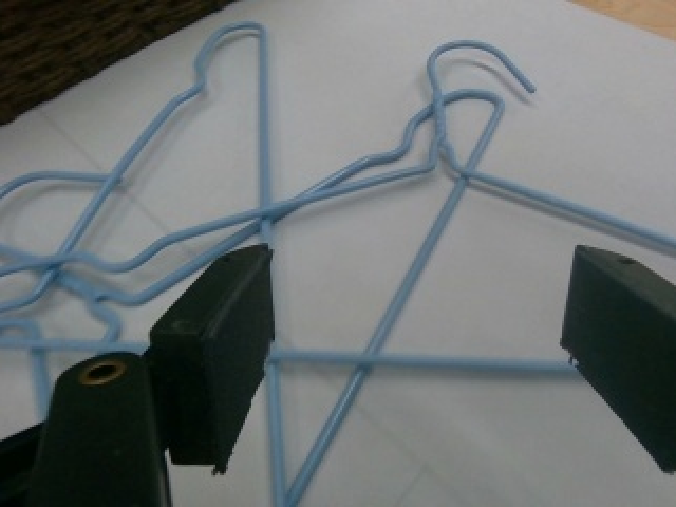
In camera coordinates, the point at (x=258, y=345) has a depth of 91 mm.
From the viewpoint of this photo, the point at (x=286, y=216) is 224 mm away.
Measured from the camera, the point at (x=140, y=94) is 285 mm away.
